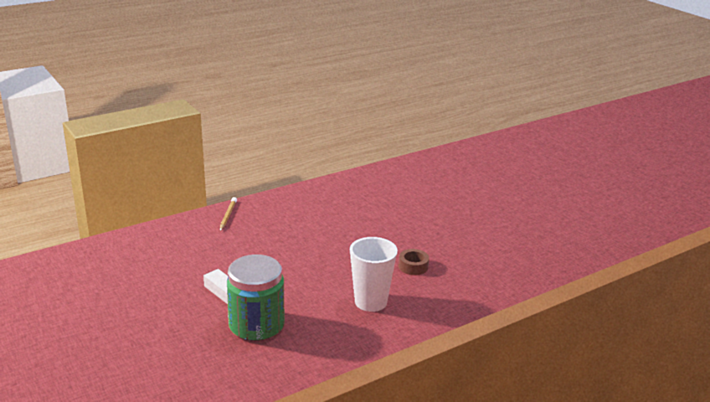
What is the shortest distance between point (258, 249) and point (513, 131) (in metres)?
0.71

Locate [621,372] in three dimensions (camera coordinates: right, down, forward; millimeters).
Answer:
(293, 188, 905)

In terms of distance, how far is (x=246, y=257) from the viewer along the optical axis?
3.721 feet

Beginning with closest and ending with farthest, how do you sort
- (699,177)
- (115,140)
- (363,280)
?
(363,280)
(699,177)
(115,140)

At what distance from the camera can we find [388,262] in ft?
3.78

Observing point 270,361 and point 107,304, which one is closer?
point 270,361

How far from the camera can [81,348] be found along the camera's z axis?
1.10 meters

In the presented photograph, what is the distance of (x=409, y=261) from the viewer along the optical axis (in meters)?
1.28

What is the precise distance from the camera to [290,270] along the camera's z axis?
128.2 centimetres

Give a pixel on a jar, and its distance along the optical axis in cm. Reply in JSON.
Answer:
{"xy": [255, 297], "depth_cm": 108.8}

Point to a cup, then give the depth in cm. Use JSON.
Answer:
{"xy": [372, 273], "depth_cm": 115.5}

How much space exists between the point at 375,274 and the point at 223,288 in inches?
8.96

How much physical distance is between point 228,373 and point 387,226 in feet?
1.45

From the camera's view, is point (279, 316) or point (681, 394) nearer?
point (681, 394)

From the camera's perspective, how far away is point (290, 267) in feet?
4.23

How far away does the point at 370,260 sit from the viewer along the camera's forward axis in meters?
1.21

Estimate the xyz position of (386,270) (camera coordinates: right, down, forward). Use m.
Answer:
(0.044, 0.098, 1.160)

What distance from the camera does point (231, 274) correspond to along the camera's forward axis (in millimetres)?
1097

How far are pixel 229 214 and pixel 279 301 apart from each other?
0.34 metres
